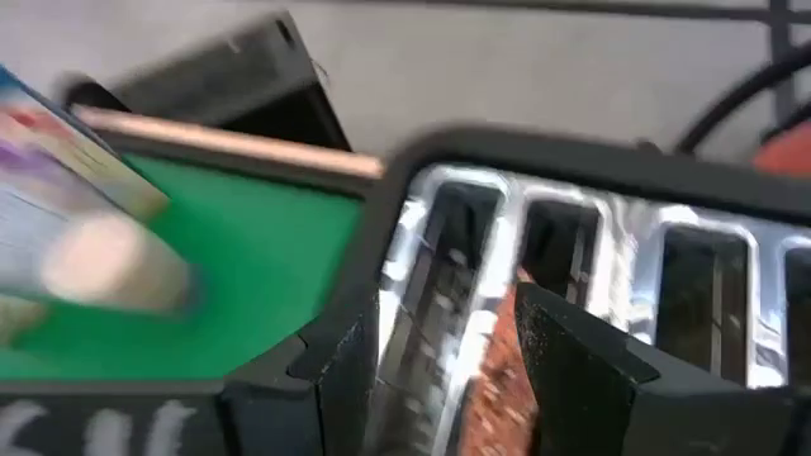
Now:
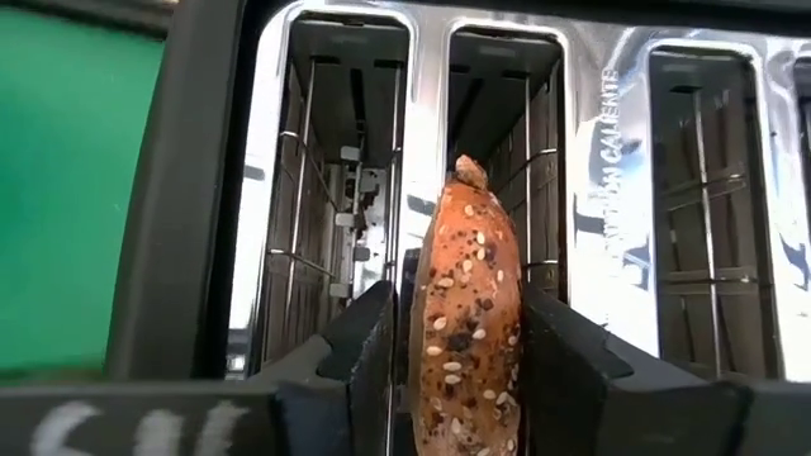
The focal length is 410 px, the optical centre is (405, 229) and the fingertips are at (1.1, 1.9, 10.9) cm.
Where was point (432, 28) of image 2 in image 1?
[519, 194]
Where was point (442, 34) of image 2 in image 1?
[524, 199]
